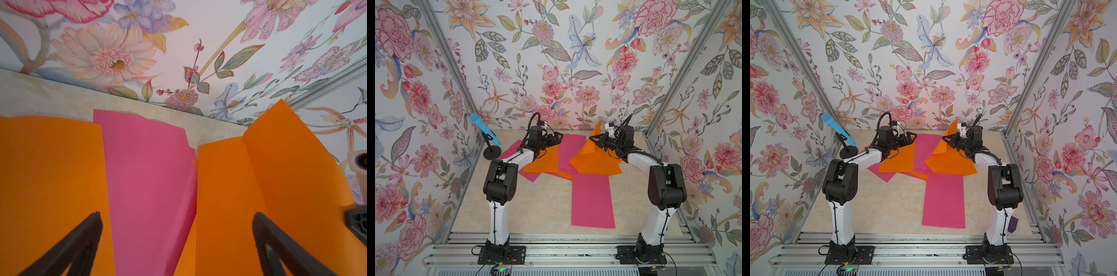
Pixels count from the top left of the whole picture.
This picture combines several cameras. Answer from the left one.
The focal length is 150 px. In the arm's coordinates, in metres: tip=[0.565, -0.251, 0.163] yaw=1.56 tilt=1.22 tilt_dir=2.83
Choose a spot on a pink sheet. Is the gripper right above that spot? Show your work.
Pink sheet: pixel (150, 179)
Going straight down, the gripper lands at: (102, 240)
Error right in the image ~ 0.055 m
Error up in the image ~ 0.085 m
Image right, in the arm's axes = (cos(yaw), sin(yaw)) = (cos(1.56), sin(1.56)) = (0.011, 1.000)
Image up, in the arm's axes = (-sin(yaw), cos(yaw)) = (-1.000, 0.011)
Move = error right * image right + error up * image up = 0.055 * (0.011, 1.000) + 0.085 * (-1.000, 0.011) = (-0.084, 0.056) m
Target = tip + move = (0.565, -0.251) + (-0.084, 0.056) = (0.481, -0.195) m
Length of the move = sqrt((-0.084)**2 + 0.056**2) = 0.101 m
Lined up (within 0.02 m)? 0.101 >= 0.02, so no
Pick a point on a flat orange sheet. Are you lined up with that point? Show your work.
Flat orange sheet: pixel (30, 179)
Going straight down, the gripper lands at: (102, 240)
Error right in the image ~ -0.093 m
Error up in the image ~ 0.049 m
Image right, in the arm's axes = (cos(yaw), sin(yaw)) = (cos(1.56), sin(1.56)) = (0.011, 1.000)
Image up, in the arm's axes = (-sin(yaw), cos(yaw)) = (-1.000, 0.011)
Move = error right * image right + error up * image up = -0.093 * (0.011, 1.000) + 0.049 * (-1.000, 0.011) = (-0.050, -0.092) m
Target = tip + move = (0.565, -0.251) + (-0.050, -0.092) = (0.515, -0.343) m
Length of the move = sqrt((-0.050)**2 + (-0.092)**2) = 0.105 m
Lined up (within 0.02 m)? 0.105 >= 0.02, so no
